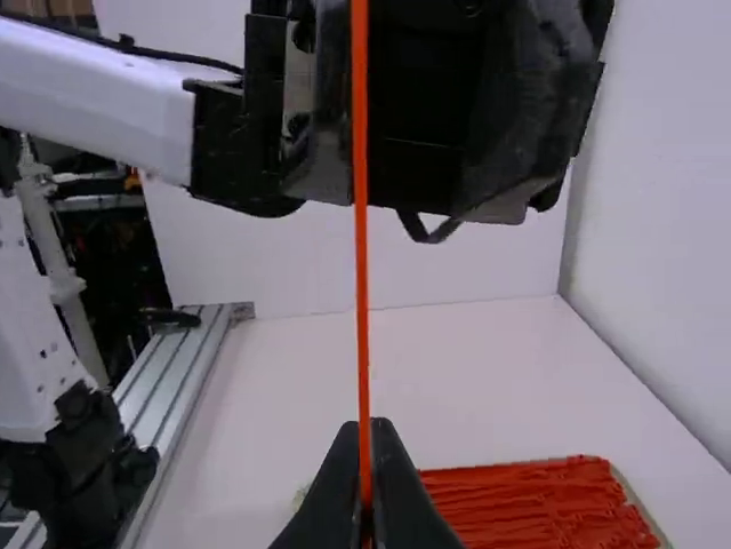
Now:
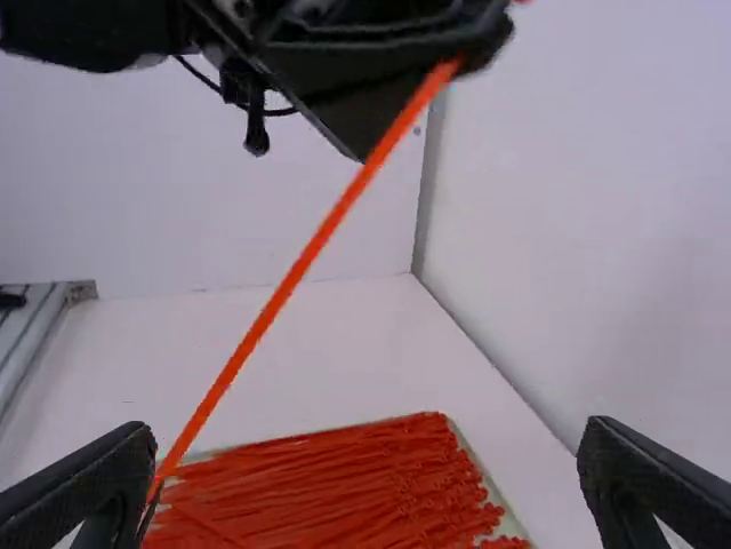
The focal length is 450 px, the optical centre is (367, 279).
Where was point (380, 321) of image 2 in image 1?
[526, 348]
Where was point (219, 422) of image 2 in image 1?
hidden
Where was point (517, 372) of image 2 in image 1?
[697, 416]
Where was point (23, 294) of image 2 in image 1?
[198, 314]
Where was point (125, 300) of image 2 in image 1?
[278, 319]
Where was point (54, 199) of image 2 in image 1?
[223, 231]
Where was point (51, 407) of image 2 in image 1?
[222, 419]
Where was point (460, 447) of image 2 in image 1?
[629, 502]
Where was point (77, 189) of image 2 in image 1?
[240, 221]
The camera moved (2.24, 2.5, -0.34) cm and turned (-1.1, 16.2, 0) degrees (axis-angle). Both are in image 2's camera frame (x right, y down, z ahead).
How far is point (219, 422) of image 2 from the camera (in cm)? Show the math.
Same point in image 1: hidden, so can't triangulate
Depth by eye ≈ 55.6 cm
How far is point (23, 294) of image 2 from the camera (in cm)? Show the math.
Same point in image 1: (198, 314)
Lens distortion: small
Without the rotation = (198, 314) rotated by (1.1, -16.2, 0) degrees = (31, 310)
Disparity in y = 310 − 294 = 16 px
Pixels from centre = 310 − 279 = 31 px
Depth = (focal length × move down − pixels from centre × move ahead) / disparity = (450 × 2.5 − 31 × (-0.34)) / 16 = (1125 − (-10.54)) / 16 = 1135.54 / 16 = 71.0 cm
